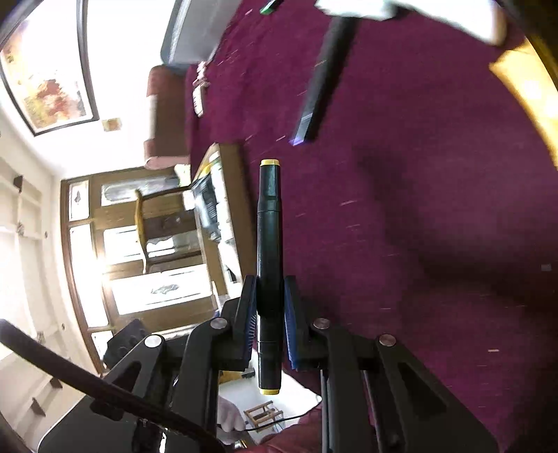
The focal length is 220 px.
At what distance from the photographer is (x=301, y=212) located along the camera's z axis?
0.20 meters

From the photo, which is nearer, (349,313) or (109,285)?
(349,313)

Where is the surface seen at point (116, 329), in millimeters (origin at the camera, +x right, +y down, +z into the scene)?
(-2406, 1577, 2479)

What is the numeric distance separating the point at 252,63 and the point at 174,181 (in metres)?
3.28

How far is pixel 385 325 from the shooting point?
130mm

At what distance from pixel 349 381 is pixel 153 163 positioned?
159.9 cm

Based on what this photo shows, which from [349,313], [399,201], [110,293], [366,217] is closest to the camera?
[399,201]

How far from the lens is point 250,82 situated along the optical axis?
24.0 cm

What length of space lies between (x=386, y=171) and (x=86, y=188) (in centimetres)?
375.2

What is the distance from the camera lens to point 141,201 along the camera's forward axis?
1.00 metres

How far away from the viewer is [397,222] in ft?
0.38

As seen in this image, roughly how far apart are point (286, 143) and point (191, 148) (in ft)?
1.37

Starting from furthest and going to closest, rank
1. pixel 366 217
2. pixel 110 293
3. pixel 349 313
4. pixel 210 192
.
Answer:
pixel 110 293
pixel 210 192
pixel 349 313
pixel 366 217

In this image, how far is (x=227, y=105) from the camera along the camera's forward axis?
313 millimetres

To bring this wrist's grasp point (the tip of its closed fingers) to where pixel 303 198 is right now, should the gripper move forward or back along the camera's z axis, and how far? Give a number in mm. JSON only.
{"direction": "forward", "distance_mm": 65}

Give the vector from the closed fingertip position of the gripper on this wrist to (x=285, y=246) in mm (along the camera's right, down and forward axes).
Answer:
(16, -18, 99)

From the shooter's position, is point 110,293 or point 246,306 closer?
point 246,306

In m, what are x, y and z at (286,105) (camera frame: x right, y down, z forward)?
(0.017, -0.124, 0.190)

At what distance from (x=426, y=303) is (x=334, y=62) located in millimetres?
184

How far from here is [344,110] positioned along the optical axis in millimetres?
134

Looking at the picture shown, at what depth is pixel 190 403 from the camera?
3.8 centimetres

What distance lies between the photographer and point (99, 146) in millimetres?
2041

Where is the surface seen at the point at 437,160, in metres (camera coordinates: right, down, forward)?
(0.092, -0.038, 0.086)

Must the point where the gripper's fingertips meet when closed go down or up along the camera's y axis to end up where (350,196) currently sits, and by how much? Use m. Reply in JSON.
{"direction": "up", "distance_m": 0.060}

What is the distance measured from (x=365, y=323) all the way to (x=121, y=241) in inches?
133.34

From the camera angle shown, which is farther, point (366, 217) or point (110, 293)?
point (110, 293)

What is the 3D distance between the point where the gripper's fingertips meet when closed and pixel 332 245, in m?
0.07
